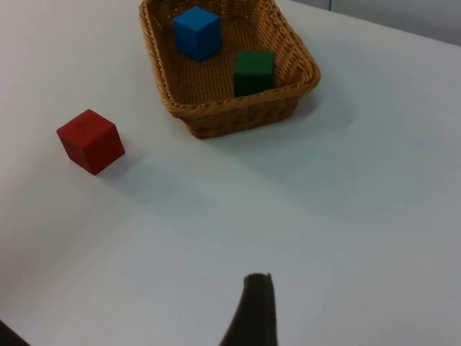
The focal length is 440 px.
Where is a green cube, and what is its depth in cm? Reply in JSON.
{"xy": [253, 71], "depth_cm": 54.5}
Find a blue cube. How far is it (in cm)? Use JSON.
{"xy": [196, 27], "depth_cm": 62.2}
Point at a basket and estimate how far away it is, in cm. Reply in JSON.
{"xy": [196, 90], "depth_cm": 61.2}
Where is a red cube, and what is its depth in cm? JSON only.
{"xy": [90, 138], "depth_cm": 50.3}
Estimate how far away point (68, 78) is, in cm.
66.1
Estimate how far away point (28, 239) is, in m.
0.475
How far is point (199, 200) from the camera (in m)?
0.498
